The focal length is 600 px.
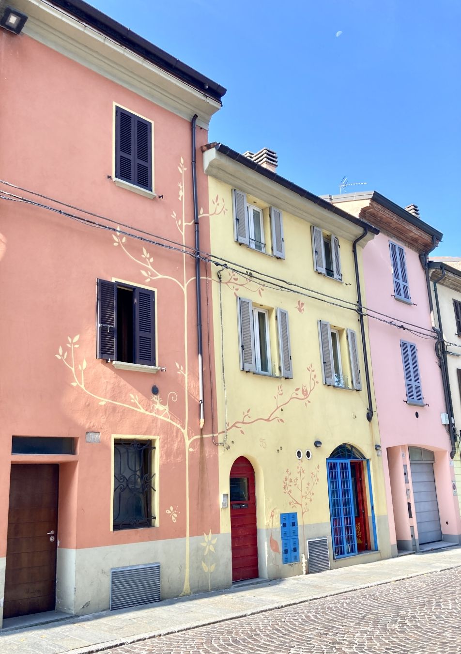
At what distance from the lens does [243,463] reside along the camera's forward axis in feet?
40.7

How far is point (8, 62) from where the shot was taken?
9.84 m

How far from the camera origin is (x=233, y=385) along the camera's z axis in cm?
1217

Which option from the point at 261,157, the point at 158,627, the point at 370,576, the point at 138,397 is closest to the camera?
the point at 158,627

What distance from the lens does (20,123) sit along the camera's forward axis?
9.80 metres

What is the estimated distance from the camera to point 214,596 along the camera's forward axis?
10281 millimetres

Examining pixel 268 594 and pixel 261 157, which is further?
pixel 261 157

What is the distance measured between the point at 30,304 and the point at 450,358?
15446mm

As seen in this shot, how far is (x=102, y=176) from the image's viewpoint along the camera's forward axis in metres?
10.8

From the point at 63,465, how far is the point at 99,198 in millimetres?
4622

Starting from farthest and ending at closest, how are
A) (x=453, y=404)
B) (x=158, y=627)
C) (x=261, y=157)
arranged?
(x=453, y=404)
(x=261, y=157)
(x=158, y=627)

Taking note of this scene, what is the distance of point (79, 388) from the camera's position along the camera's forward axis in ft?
31.4

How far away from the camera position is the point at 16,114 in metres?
9.78

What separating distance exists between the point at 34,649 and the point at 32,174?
6.87 metres

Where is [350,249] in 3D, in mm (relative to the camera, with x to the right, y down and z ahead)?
(3405, -2185, 17062)

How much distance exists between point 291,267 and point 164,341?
4724 mm

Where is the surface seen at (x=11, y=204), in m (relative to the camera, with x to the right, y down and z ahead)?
(-3.40, -1.90, 9.35)

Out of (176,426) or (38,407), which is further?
(176,426)

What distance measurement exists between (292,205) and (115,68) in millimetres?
5378

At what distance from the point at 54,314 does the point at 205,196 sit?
4666mm

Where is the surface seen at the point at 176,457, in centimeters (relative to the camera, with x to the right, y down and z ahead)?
(-97, 233, 1078)

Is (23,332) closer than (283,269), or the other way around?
(23,332)

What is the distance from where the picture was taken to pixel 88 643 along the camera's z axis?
24.2 feet
